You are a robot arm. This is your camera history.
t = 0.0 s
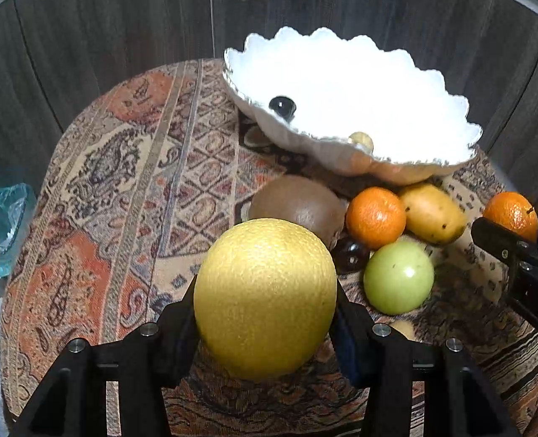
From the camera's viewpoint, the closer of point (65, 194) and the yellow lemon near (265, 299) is the yellow lemon near (265, 299).
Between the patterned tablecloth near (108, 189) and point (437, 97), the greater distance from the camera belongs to point (437, 97).
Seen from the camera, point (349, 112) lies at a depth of 0.283 metres.
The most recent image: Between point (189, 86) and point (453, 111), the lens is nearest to point (453, 111).
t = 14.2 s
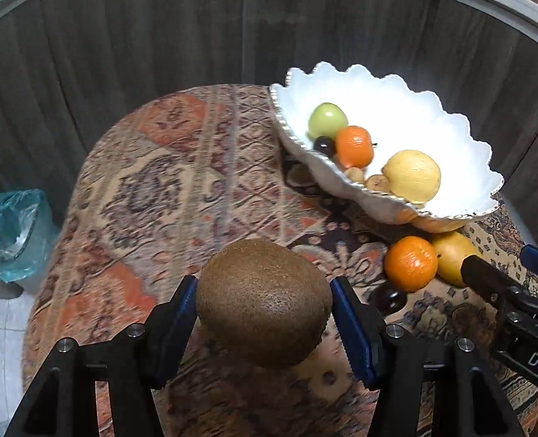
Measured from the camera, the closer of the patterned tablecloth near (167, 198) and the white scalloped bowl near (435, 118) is the patterned tablecloth.
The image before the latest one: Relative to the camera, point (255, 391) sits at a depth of 0.127 metres.
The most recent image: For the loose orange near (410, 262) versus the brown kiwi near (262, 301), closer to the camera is the brown kiwi.
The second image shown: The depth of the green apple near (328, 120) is 0.258 metres.
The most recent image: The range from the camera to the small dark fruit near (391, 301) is 0.168 metres.
